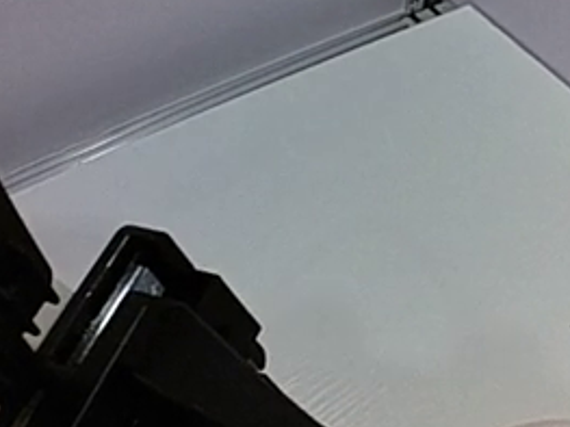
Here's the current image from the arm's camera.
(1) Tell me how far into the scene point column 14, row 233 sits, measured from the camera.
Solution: About 12.8 centimeters from the camera.
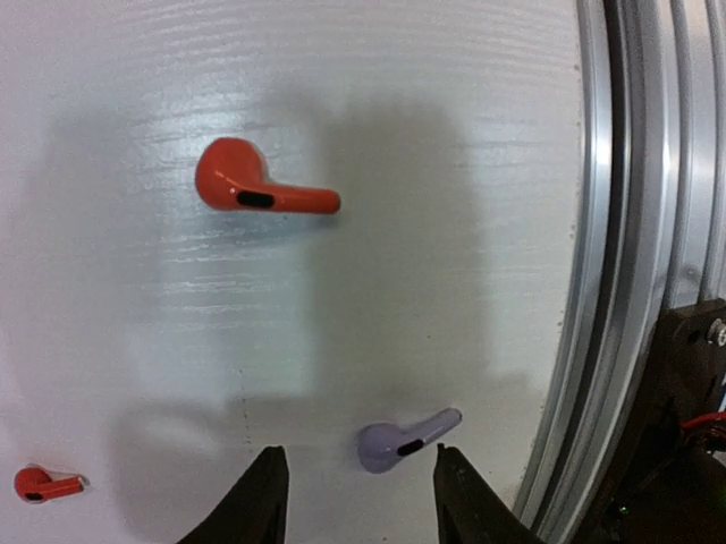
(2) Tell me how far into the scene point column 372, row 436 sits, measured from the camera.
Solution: About 10.7 centimeters from the camera.
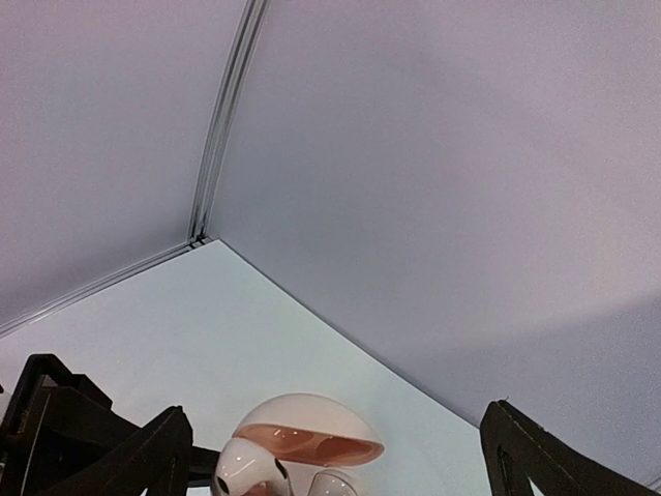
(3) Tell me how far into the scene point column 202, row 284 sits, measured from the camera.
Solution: About 65.4 centimeters from the camera.
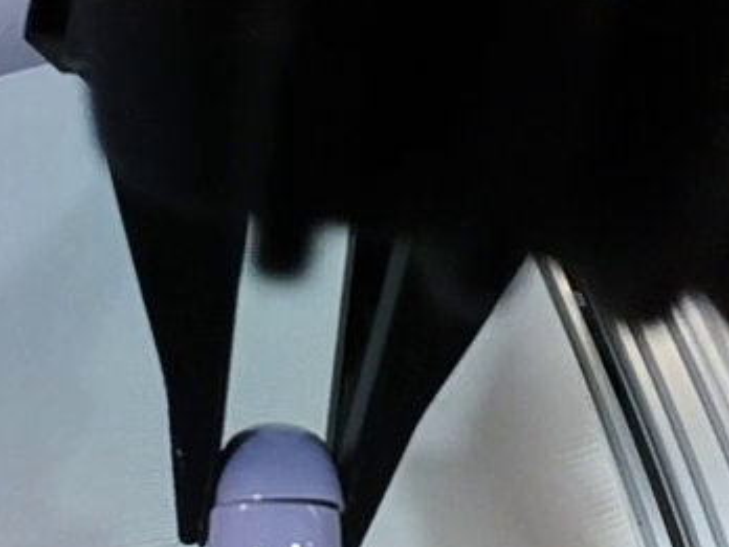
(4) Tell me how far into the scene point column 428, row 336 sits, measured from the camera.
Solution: About 10.4 centimeters from the camera.
